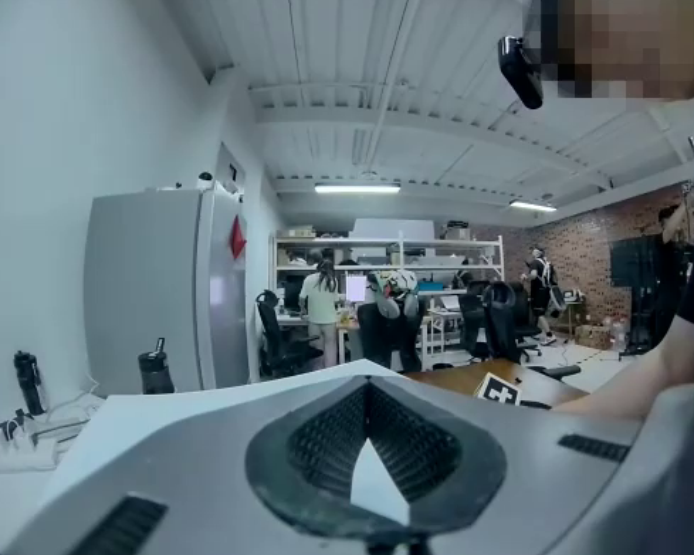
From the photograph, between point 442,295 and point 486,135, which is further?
point 442,295

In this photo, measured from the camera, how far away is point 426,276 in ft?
12.470

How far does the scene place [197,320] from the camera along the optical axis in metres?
0.611

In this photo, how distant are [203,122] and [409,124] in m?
1.833

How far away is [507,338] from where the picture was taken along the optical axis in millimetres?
1017

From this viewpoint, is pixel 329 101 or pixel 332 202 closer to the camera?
pixel 329 101

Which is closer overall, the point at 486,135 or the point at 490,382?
the point at 490,382

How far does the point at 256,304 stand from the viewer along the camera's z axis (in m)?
2.132

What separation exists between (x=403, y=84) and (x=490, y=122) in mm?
1111

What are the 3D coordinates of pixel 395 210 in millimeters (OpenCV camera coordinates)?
(851, -1194, 3653)

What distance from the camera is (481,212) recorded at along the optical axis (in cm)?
368.7

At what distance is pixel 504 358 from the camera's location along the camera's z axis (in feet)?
3.299

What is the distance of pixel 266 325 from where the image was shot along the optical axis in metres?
2.161

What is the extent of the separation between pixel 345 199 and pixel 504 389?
3.731 m

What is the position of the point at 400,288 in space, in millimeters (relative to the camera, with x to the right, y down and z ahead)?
(348, 74, 1357)

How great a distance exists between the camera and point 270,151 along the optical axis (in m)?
2.567

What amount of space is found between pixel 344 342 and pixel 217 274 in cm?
165.4

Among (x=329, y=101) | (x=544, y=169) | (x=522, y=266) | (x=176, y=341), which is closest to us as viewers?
(x=176, y=341)

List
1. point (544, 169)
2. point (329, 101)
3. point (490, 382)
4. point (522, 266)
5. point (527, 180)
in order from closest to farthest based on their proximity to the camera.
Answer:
point (490, 382) → point (329, 101) → point (544, 169) → point (527, 180) → point (522, 266)

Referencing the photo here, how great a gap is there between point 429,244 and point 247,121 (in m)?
3.080

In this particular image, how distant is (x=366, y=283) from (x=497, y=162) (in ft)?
9.231

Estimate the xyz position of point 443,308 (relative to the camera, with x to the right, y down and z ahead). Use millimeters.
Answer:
(1475, 487, 3080)

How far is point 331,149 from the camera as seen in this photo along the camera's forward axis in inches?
101.88
